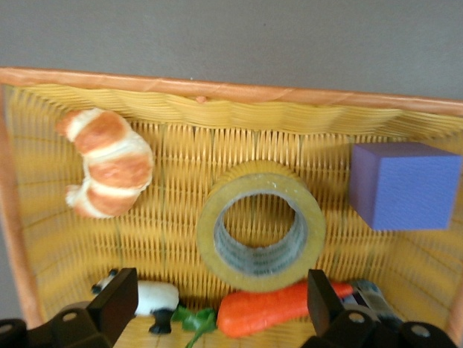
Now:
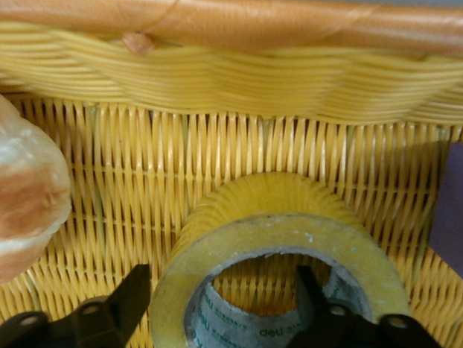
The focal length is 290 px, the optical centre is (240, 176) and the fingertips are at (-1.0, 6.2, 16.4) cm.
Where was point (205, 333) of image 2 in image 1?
[223, 246]
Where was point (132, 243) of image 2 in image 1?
[179, 202]
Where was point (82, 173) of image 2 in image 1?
[155, 160]
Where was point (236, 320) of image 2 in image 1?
[239, 248]
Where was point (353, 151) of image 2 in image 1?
[303, 148]
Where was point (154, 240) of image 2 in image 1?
[192, 200]
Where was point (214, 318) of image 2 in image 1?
[227, 243]
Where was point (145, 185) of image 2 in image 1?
[189, 168]
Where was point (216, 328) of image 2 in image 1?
[228, 247]
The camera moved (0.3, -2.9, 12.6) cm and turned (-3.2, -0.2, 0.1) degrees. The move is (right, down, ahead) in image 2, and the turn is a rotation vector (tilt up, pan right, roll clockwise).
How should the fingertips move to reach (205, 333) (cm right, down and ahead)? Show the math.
Match in image 1: (223, 246)
Lens distortion: small
Without the rotation = (223, 246) rotated by (3.2, 0.2, -0.1) degrees = (224, 229)
Parallax in y = 229 - 333 = -104 px
Pixels from centre = 229 - 176 = 53 px
Depth = (focal length * move down - pixels from centre * move ahead) / parallax = (290 * (-2.9) - 53 * 12.6) / (-104) = (-841 - 667.8) / (-104) = -1508.8 / (-104) = 14.5 cm
Right of the camera = (x - centre x) * depth / focal length = (205 - 240) * 14.5 / 290 = -1.8 cm
Down from the camera = (y - centre y) * depth / focal length = (333 - 176) * 14.5 / 290 = 7.8 cm
Offset = (right, down, depth) - fingertips = (-1.8, 7.8, 14.5) - (-1.0, 6.2, 16.4) = (-0.8, 1.6, -1.9) cm
Would closing now pinch that exact spot? maybe
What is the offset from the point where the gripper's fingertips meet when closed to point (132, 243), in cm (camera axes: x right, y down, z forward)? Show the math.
Match in image 1: (179, 202)
Lens distortion: small
Without the rotation = (179, 202) rotated by (3.2, 0.2, -0.1) degrees = (180, 186)
Parallax in y = 186 - 243 = -57 px
Pixels from centre = 186 - 176 = 10 px
Depth = (focal length * move down - pixels from centre * move ahead) / parallax = (290 * (-2.9) - 10 * 12.6) / (-57) = (-841 - 126) / (-57) = -967 / (-57) = 17.0 cm
Right of the camera = (x - centre x) * depth / focal length = (132 - 240) * 17.0 / 290 = -6.3 cm
Down from the camera = (y - centre y) * depth / focal length = (243 - 176) * 17.0 / 290 = 3.9 cm
Offset = (right, down, depth) - fingertips = (-6.3, 3.9, 17.0) - (-1.0, 6.2, 16.4) = (-5.3, -2.3, 0.6) cm
Would closing now pinch that exact spot? no
